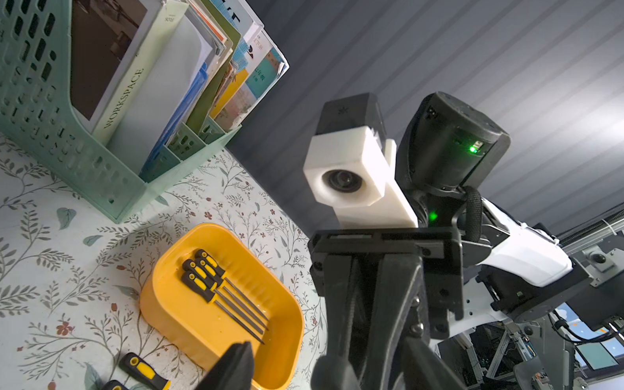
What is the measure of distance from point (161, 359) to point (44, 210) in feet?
0.710

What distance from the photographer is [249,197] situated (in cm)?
64.1

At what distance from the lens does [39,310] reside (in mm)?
277

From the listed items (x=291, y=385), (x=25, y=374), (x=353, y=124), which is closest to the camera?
(x=353, y=124)

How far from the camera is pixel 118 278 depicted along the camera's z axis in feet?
1.129

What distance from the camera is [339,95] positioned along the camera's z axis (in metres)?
0.639

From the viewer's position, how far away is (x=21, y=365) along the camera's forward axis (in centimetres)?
24.8

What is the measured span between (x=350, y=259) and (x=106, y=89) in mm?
319

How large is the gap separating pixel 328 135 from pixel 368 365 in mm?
98

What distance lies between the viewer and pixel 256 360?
416 mm

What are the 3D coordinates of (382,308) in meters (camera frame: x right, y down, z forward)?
(0.035, 0.052, 0.125)

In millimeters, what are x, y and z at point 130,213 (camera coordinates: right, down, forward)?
(-249, 24, 377)

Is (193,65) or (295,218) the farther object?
(295,218)

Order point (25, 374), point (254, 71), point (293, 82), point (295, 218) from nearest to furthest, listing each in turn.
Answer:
point (25, 374)
point (254, 71)
point (293, 82)
point (295, 218)

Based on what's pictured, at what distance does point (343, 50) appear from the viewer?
602 millimetres

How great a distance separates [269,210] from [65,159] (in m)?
0.390

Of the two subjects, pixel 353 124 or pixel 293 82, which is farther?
pixel 293 82

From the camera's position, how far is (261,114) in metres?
0.693

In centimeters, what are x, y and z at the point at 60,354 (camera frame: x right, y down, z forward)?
(-24.9, 14.9, 26.9)

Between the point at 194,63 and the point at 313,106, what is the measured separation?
0.385 meters

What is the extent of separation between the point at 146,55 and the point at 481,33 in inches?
23.64

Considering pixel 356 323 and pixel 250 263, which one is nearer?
pixel 356 323

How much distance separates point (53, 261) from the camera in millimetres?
307
